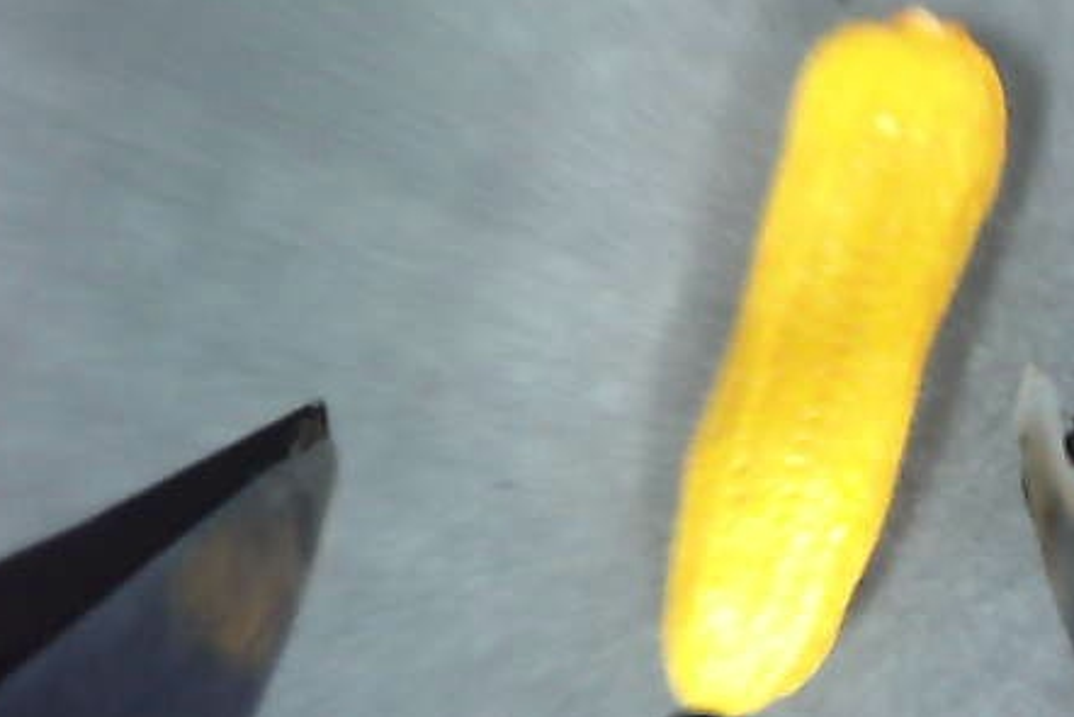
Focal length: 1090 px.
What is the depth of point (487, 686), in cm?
22.6
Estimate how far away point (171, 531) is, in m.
0.095
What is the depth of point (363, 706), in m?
0.229
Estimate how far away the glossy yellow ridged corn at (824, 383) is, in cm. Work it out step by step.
True size ~ 13.1 cm
Edges: (727, 716), (931, 18)
Size in the image = sqrt((931 - 727)**2 + (716 - 18)**2) = 727 px
Depth = focal length * true size / size in the image = 1090 * 13.1 / 727 = 19.6 cm
